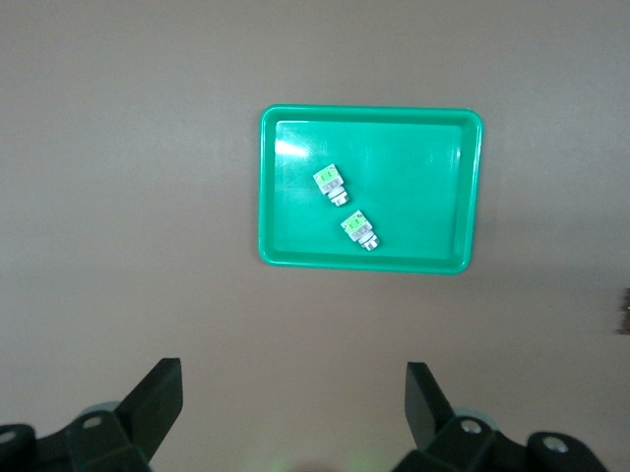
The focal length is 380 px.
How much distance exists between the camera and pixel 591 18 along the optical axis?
55.2cm

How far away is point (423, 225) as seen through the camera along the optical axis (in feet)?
2.03

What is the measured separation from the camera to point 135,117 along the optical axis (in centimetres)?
61.7

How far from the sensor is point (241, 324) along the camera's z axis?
66.8 cm

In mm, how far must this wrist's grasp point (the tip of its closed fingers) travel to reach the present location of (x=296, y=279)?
484

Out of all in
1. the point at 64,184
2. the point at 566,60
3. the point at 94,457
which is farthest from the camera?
the point at 64,184

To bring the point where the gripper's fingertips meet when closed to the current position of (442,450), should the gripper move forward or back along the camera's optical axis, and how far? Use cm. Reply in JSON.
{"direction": "back", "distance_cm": 7.0}

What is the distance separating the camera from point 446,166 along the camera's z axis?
1.971 ft

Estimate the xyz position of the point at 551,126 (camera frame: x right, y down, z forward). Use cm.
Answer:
(35.9, -17.5, 58.1)

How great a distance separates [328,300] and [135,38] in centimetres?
52.3

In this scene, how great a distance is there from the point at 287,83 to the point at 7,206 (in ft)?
1.74

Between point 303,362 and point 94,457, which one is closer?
point 94,457

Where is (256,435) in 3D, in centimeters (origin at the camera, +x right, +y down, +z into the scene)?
(-11.4, 36.1, 70.3)

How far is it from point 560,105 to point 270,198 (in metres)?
0.47

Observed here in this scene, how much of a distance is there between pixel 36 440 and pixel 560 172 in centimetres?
68.7

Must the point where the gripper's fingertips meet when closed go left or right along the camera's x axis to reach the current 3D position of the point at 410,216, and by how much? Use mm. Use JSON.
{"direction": "right", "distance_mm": 161}

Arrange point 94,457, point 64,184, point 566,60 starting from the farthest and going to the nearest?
point 64,184 > point 566,60 > point 94,457

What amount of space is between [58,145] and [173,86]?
22.3cm

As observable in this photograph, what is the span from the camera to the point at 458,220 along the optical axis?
0.61 metres

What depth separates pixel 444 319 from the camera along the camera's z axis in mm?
643

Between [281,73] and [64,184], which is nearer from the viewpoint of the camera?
[281,73]

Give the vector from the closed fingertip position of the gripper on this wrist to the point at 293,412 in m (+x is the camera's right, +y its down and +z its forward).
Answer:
(-0.034, 0.251, 0.526)

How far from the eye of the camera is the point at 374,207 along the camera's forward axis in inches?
24.38

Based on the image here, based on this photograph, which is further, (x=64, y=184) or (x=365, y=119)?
(x=64, y=184)

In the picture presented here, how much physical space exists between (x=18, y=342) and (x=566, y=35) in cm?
105.4

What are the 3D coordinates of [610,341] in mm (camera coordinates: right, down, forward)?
(490, 170, 632)

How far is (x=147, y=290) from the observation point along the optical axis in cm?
66.8
